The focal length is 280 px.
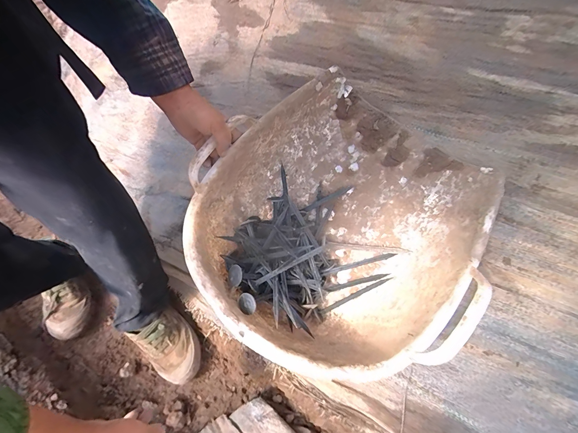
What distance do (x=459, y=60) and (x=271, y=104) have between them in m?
0.35

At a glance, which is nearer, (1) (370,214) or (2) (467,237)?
(2) (467,237)

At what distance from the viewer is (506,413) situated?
39.8cm

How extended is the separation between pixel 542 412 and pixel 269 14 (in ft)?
2.82

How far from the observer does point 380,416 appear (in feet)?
1.47

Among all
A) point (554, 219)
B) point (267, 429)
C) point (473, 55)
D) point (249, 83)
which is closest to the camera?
point (554, 219)

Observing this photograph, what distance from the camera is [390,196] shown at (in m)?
0.48

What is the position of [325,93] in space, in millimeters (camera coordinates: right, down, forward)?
(60, -204, 461)

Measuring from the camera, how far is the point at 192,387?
618 mm

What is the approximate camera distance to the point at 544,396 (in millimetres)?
385

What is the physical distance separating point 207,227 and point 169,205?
0.937 feet

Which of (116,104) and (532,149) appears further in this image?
(116,104)

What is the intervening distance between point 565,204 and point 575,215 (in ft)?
0.06

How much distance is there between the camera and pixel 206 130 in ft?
1.28

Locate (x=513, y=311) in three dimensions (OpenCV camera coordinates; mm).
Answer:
(334, 142, 413)

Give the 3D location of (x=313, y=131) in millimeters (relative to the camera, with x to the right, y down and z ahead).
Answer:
(43, -150, 494)

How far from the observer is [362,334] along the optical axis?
452 mm

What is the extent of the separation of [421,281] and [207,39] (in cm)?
72.4

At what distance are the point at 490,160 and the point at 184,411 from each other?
743 mm

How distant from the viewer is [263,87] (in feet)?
1.98

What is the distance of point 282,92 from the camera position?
0.58 metres

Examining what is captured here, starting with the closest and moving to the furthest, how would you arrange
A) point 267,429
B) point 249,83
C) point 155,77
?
point 155,77 → point 267,429 → point 249,83

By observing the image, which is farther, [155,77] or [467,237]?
[467,237]
